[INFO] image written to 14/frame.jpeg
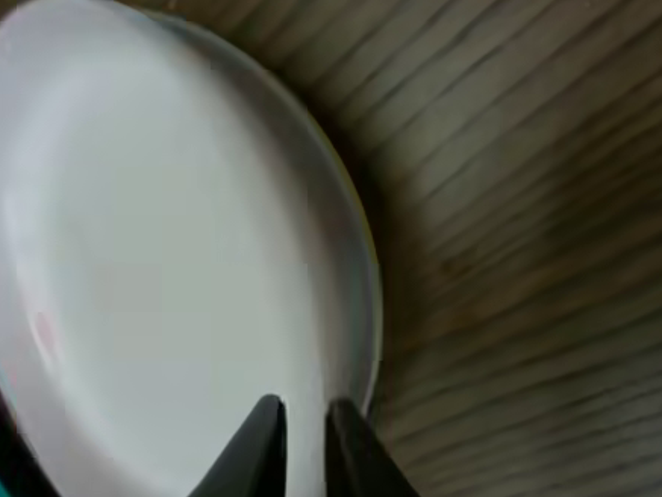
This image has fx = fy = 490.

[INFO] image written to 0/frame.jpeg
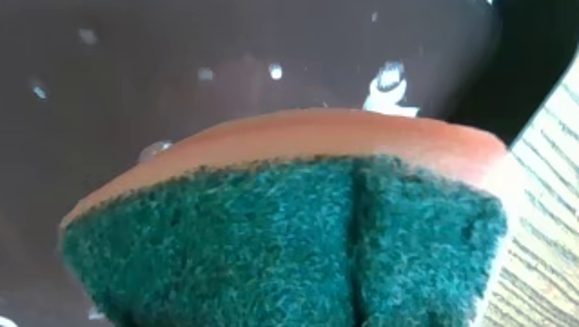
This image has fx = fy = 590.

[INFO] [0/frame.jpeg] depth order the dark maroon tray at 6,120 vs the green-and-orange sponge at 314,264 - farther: the dark maroon tray
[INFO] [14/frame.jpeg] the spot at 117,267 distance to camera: 189 mm
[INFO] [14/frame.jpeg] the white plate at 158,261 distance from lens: 182 mm
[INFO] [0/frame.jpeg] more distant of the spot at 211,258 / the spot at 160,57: the spot at 160,57
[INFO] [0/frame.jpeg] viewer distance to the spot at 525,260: 227 mm
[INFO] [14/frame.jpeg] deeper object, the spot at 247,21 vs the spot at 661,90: the spot at 247,21
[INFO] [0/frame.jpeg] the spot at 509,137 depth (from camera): 172 mm
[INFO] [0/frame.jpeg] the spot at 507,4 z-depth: 194 mm
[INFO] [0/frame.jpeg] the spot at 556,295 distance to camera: 233 mm
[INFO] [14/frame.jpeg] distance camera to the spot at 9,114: 180 mm
